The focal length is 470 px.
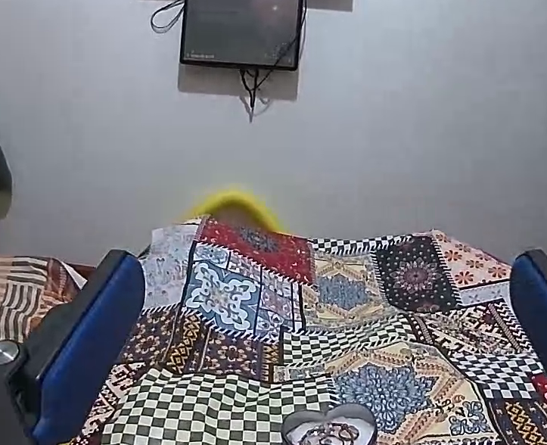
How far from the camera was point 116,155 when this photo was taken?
161.6 centimetres

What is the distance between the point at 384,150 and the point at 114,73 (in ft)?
3.32

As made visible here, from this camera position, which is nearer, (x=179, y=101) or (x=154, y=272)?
(x=154, y=272)

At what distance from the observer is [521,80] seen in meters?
1.56

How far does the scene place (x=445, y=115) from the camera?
1.60m

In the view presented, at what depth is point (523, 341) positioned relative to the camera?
0.72 m

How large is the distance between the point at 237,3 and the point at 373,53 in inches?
19.90

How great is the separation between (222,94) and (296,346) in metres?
1.07

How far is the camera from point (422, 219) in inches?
68.08

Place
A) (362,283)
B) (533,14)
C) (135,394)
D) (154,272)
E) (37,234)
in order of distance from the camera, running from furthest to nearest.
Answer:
1. (37,234)
2. (533,14)
3. (362,283)
4. (154,272)
5. (135,394)

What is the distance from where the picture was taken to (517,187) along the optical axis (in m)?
1.70

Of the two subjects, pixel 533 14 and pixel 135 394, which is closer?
pixel 135 394

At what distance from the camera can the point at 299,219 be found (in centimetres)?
171.2

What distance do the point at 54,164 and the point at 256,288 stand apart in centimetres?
116.9

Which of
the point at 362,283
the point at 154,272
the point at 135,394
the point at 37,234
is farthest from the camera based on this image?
the point at 37,234

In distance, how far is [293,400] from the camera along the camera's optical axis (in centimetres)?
54.6

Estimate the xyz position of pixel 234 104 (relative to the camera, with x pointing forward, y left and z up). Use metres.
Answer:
(1.568, 0.137, 0.405)

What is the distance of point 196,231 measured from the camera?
94.0 centimetres

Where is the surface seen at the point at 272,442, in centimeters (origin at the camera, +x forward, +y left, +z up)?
(48.4, 0.7, -25.0)

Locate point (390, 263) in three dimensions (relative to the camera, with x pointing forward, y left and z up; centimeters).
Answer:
(100.4, -25.5, -9.5)

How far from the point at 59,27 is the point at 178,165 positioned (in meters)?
0.68

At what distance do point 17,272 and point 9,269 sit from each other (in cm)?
3.0

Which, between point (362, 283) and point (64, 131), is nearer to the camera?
point (362, 283)
